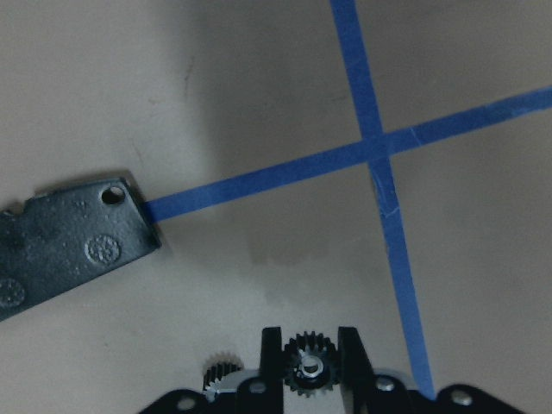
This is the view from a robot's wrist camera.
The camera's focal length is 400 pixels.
the spot at (109, 59) depth (from camera):
16.0 centimeters
the spot at (343, 269) distance from viewpoint:
19.5 centimeters
the spot at (493, 233) vs the spot at (46, 90) farther:
The spot at (493, 233)
the spot at (51, 321) z-depth:
18.6 centimeters
the spot at (109, 59) distance from the spot at (343, 269):
13.9 centimeters
